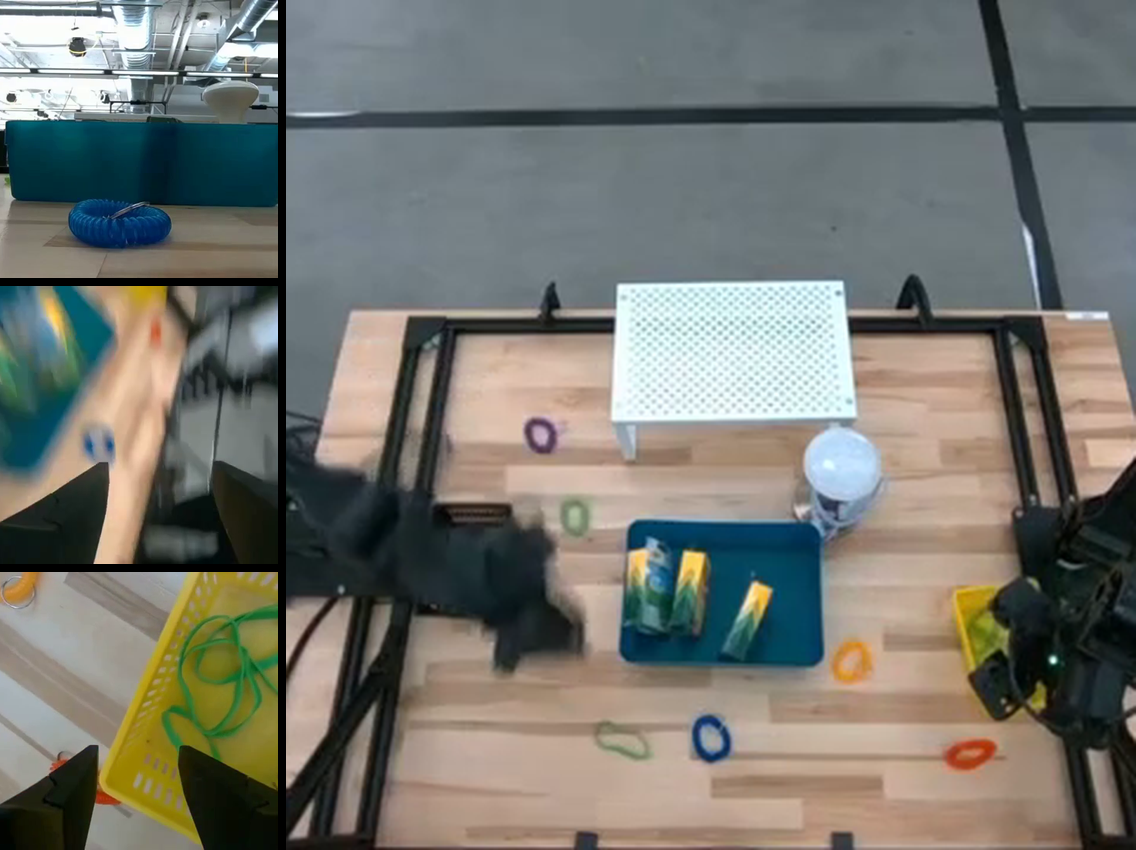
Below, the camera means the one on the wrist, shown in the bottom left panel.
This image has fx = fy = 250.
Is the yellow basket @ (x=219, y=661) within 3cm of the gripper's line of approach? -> no
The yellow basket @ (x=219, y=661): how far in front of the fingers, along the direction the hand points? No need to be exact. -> 0.07m forward.
